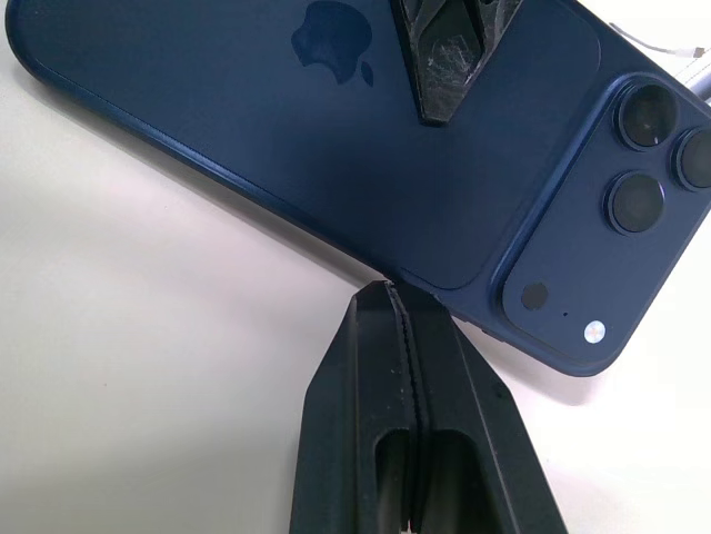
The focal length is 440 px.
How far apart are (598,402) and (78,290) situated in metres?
0.140

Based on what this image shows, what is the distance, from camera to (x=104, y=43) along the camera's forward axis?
3.24 inches

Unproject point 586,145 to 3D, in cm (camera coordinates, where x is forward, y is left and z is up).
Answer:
(10.1, -5.5, 2.8)

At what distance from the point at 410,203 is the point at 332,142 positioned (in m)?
0.021

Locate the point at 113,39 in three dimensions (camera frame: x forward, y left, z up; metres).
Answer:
(0.083, 0.045, 0.043)

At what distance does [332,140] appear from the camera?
0.090 meters

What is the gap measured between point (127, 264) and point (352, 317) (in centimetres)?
5.3

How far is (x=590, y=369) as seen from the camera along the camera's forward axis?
0.109 m

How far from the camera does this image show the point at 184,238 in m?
0.098

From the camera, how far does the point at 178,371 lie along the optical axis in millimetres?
95

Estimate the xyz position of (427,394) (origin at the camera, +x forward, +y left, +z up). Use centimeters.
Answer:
(6.0, -1.1, -1.8)

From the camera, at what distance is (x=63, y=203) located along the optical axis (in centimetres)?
9.2

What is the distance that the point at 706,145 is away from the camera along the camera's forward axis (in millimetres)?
107

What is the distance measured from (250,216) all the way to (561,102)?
0.076m

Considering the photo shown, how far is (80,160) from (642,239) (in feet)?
0.434

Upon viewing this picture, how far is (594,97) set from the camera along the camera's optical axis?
0.100 metres

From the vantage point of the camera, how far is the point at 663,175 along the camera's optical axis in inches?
4.16

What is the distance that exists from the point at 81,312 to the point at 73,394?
1.7cm
